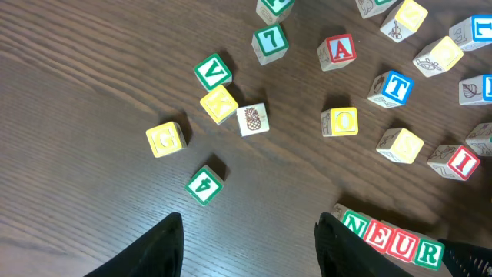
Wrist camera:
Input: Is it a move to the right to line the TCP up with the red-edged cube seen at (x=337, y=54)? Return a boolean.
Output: True
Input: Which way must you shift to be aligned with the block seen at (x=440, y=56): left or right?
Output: right
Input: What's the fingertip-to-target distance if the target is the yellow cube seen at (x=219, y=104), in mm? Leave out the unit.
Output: 183
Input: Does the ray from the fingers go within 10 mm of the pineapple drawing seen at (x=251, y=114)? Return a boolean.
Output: False
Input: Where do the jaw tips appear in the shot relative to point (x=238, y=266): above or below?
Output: Above
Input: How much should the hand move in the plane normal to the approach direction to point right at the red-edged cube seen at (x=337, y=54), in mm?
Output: 98 to the right, then 36 up
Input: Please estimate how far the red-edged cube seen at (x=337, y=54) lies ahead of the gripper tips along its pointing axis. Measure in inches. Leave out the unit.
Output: 8.4
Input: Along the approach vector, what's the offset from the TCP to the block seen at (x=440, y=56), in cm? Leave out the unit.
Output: 22.1
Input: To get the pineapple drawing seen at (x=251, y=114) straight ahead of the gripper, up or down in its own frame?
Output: down
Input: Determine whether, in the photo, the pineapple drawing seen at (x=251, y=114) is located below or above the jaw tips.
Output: Above
